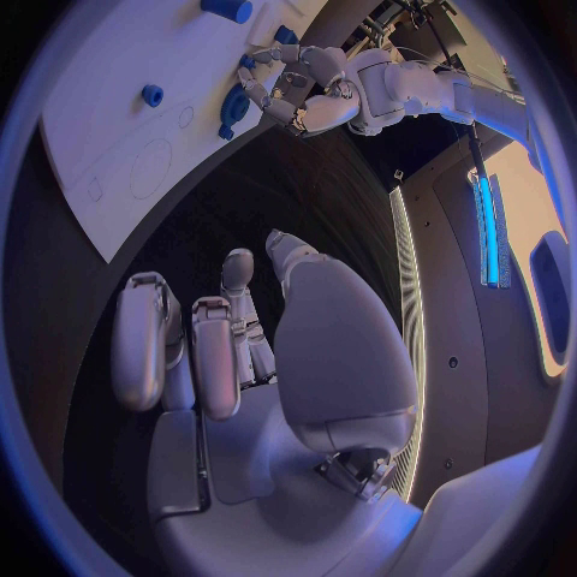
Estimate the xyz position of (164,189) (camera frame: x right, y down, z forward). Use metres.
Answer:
(-0.168, -0.111, 0.174)

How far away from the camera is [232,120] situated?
0.195m

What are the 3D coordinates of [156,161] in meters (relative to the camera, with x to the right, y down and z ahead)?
(-0.146, -0.116, 0.129)

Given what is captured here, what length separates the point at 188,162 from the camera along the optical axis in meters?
0.190

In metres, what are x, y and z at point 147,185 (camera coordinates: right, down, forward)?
(-0.163, -0.098, 0.137)

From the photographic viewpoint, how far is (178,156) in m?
0.161

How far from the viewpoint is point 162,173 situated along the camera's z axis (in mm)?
152

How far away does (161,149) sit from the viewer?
0.125m

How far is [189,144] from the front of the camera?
16.5 cm

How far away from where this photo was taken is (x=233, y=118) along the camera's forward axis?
0.630 feet

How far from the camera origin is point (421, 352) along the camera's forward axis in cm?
135.0

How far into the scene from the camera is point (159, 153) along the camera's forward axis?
4.91 inches
